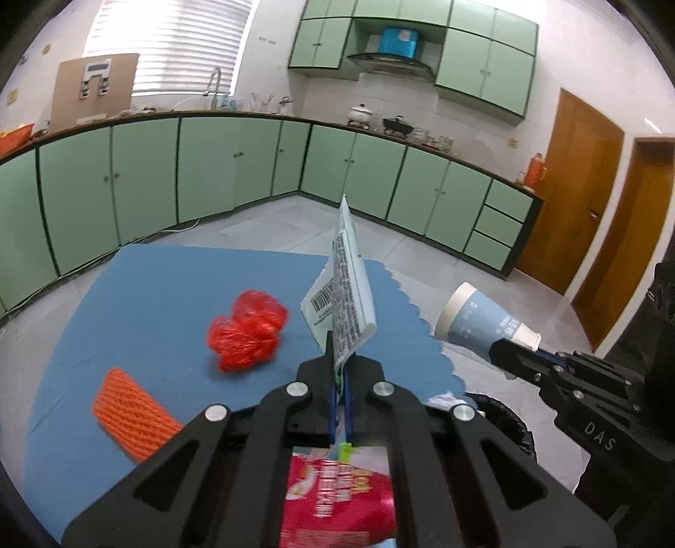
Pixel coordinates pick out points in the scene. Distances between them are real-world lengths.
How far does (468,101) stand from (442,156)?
0.66 meters

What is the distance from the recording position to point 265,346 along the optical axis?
0.26 meters

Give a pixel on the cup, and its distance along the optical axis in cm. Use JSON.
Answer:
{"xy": [481, 322], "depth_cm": 15.3}

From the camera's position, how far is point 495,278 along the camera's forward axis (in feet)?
6.11

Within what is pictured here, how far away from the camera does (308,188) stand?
241.4cm

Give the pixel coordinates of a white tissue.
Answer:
[441, 396]

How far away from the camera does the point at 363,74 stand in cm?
213.2

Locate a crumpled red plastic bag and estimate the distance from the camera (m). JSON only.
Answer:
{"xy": [247, 331], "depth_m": 0.258}

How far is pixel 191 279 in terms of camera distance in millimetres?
362

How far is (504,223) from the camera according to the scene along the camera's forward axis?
169.6 centimetres

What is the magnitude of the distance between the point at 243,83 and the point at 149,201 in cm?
145.0

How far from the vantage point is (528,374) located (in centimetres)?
11.4

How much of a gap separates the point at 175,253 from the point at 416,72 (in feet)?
7.99

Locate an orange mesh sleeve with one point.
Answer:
(133,413)

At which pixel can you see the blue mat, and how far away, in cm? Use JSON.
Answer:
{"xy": [139, 303], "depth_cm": 28.8}

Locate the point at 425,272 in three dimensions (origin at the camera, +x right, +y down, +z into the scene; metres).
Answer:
(0.572, -0.031, 1.665)

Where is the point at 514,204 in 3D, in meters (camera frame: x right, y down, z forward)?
(1.332, -0.554, 1.598)

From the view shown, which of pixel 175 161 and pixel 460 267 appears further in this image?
pixel 460 267

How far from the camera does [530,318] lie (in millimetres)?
1460

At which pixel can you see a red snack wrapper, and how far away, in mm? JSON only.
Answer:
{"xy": [338, 489], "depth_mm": 132}

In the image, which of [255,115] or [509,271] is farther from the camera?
[509,271]

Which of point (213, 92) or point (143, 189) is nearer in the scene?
point (143, 189)

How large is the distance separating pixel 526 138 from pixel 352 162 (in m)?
1.71
